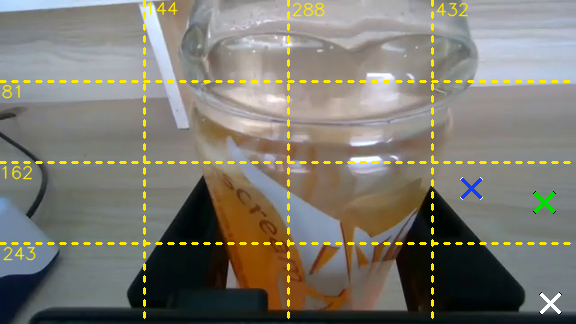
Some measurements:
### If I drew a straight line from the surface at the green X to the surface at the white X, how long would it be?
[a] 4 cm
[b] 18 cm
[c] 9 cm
c

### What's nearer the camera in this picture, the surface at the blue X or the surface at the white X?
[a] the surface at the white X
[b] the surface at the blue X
a

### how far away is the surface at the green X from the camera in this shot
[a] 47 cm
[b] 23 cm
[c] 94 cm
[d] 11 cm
b

